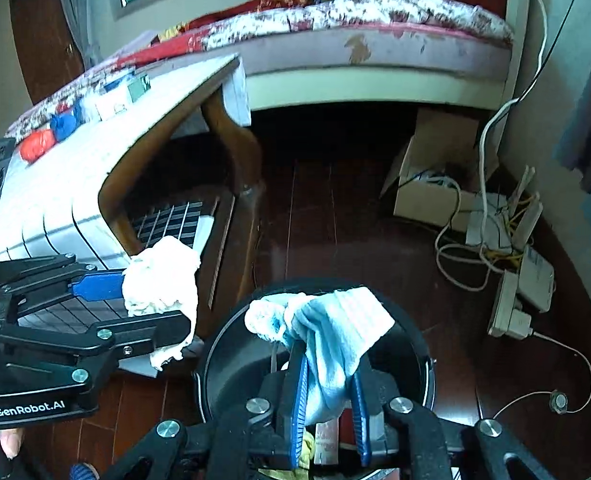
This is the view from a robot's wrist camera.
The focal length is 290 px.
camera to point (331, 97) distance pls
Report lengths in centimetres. It's roughly 68.8 cm from the lens.
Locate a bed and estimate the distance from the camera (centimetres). (370, 26), 54.0 cm
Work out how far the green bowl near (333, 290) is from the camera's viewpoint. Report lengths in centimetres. I don't see a green bowl.
